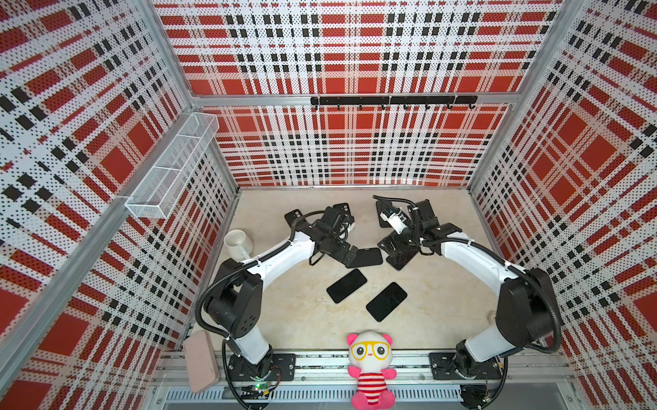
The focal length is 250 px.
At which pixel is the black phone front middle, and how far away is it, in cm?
(355, 279), 93.0 cm
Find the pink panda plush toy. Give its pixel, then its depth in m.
(371, 353), 0.704 m
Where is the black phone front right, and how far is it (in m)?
(389, 299), 0.877 m
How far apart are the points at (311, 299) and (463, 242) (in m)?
0.55
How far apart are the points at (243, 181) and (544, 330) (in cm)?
121.8
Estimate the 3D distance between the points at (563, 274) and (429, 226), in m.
0.46
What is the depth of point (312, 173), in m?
1.24
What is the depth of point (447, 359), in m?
0.75
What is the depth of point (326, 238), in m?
0.65
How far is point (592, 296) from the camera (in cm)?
67.6
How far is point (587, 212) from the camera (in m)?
0.69
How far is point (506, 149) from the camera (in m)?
1.02
